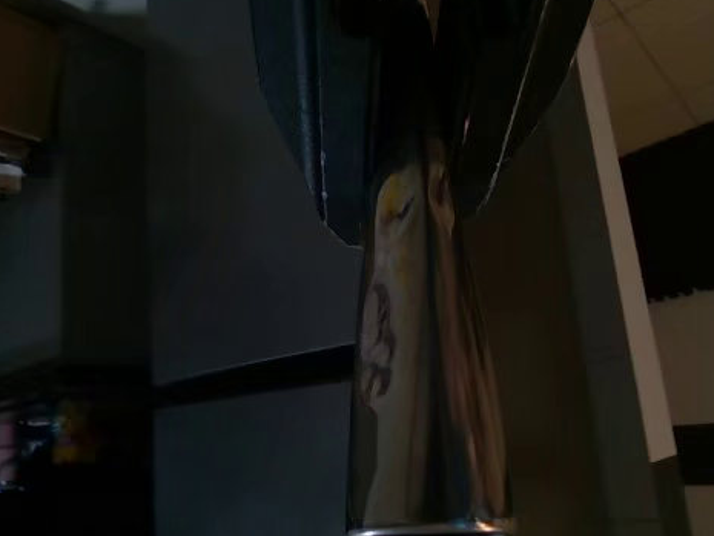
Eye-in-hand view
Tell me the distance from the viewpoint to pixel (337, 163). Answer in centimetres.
7.8

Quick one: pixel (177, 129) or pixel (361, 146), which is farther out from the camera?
pixel (177, 129)

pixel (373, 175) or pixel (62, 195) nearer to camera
pixel (373, 175)

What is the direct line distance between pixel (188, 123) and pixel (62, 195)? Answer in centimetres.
27.0

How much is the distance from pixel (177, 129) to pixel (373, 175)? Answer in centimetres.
85.4

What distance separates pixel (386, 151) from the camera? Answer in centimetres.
7.5

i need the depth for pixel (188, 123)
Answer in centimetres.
86.1

